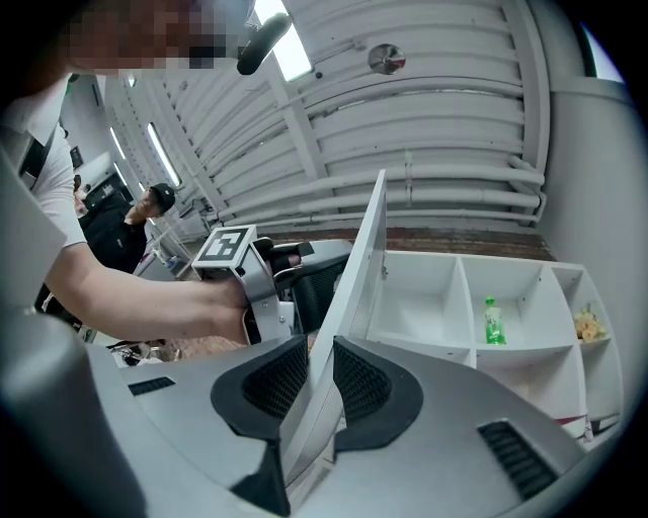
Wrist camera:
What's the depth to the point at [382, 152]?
1.087 m
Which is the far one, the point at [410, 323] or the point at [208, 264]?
The point at [410, 323]
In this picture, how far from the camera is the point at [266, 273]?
0.136 m
